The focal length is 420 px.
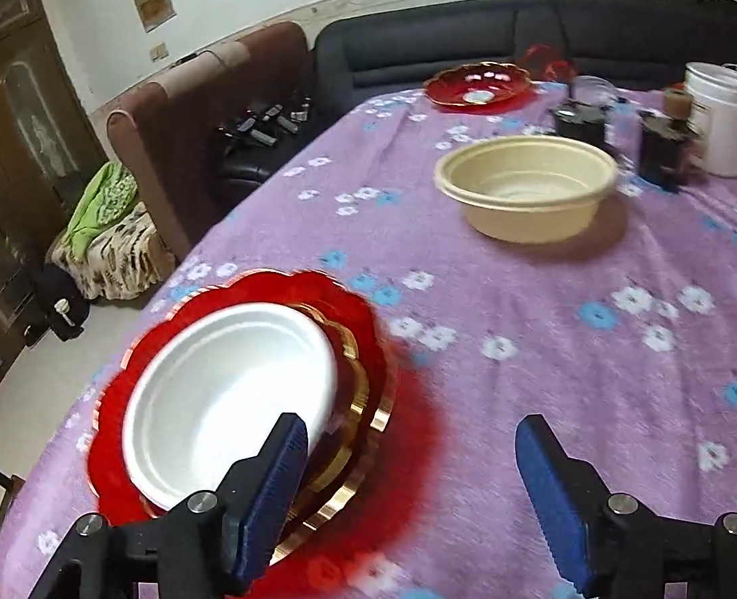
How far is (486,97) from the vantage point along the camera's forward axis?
559mm

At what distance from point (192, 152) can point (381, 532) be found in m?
1.375

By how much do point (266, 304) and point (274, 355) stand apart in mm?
32

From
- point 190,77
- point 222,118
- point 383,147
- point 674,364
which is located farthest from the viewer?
point 222,118

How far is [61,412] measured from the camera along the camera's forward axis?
1.536 m

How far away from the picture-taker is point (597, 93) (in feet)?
1.127

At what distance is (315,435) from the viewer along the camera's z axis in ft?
0.563

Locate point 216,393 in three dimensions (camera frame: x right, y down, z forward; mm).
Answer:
(-95, 57, 240)

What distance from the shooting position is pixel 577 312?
24.2 centimetres

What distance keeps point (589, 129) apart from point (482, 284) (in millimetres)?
210

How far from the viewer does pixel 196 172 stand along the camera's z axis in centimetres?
129.0

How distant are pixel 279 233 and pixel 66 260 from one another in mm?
2191

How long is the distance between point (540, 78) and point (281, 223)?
716 millimetres

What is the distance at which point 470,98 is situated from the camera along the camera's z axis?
1.865 ft

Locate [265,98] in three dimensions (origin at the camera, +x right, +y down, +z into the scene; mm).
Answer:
(-420, -789, 1464)

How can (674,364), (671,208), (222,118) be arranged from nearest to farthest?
1. (674,364)
2. (671,208)
3. (222,118)

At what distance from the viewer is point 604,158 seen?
11.12 inches

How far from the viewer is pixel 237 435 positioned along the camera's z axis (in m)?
0.218

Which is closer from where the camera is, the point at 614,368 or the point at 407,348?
the point at 614,368

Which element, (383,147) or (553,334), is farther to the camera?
(383,147)

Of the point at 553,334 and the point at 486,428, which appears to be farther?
the point at 553,334

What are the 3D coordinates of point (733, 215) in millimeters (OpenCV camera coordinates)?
(318, -79, 253)

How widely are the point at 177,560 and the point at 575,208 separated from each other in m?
0.279
